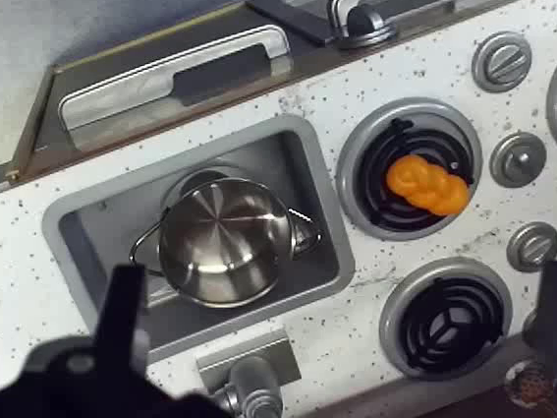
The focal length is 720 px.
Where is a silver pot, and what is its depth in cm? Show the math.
Pixel: (229, 231)
Edge pixels: (179, 291), (273, 193)
Apparent span = √((273 − 179)² + (291 − 193)²) = 136 px
Real span ≈ 12.8 cm
Distance from the camera = focal length × real span ÷ apparent span = 720 × 12.8 ÷ 136 = 67.8 cm
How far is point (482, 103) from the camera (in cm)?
64.1
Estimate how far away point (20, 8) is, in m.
1.11
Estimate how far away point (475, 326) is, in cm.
71.5
